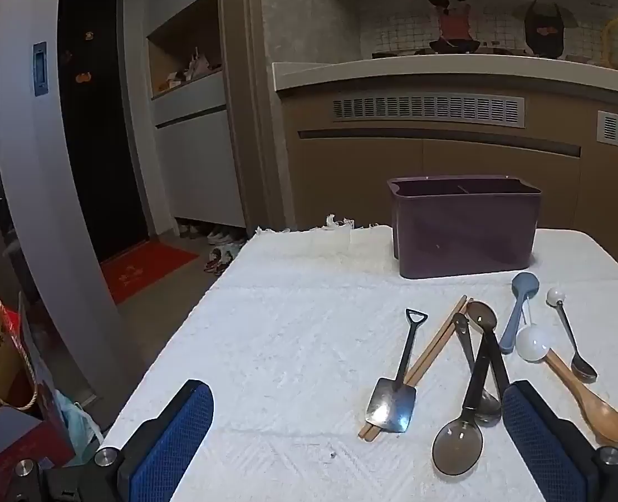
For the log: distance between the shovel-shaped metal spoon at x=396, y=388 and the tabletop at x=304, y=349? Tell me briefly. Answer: Around 103 millimeters, point to point.
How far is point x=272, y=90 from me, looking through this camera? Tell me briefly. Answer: Approximately 1104 millimeters.
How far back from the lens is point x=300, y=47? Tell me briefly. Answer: Roughly 1150 millimeters from the viewpoint.
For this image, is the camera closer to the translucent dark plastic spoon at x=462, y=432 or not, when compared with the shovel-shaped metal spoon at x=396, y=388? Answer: Yes.
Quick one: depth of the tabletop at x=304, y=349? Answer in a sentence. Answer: I'd say 314 millimeters.
